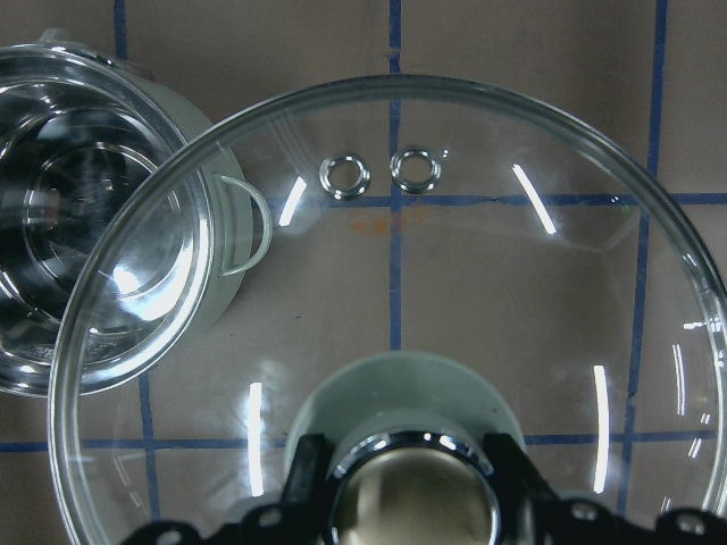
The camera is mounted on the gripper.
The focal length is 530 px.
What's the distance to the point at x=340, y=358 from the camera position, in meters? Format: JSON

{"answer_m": 0.508}

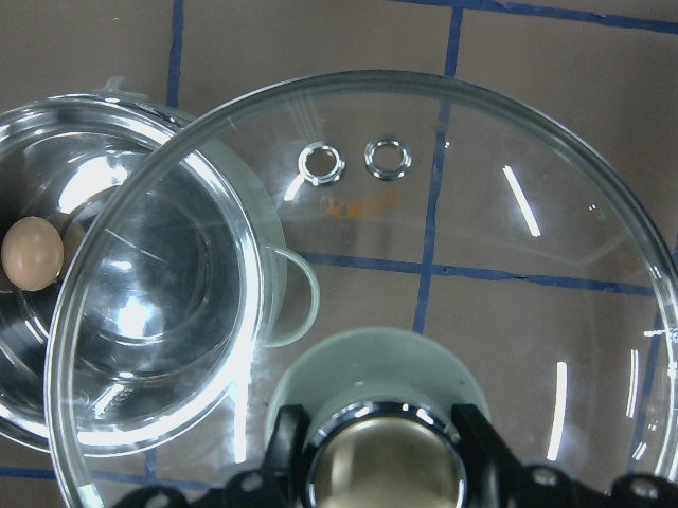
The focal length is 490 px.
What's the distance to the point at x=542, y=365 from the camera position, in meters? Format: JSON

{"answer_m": 0.473}

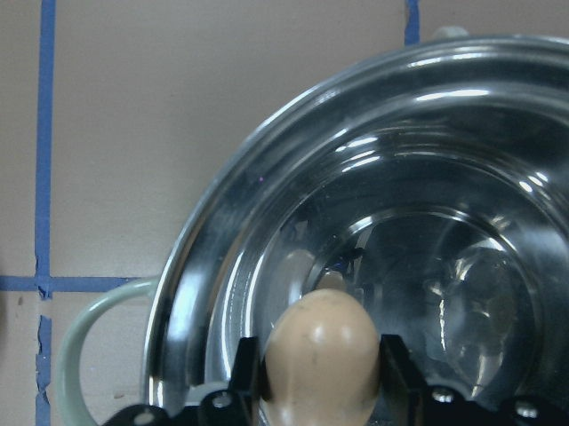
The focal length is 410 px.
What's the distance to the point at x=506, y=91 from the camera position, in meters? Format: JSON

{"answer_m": 0.151}

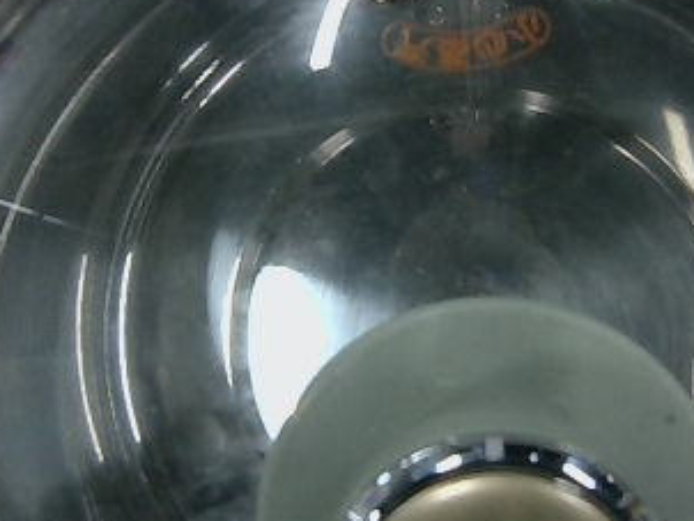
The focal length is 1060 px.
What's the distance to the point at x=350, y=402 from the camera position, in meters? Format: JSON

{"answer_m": 0.150}

